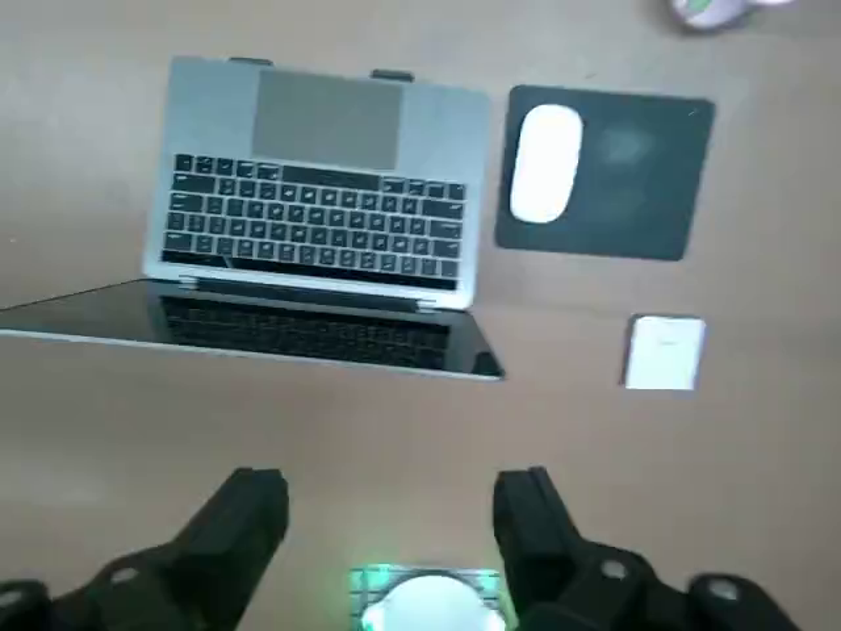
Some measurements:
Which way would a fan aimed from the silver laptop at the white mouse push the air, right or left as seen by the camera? Right
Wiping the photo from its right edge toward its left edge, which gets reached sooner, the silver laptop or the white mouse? The white mouse
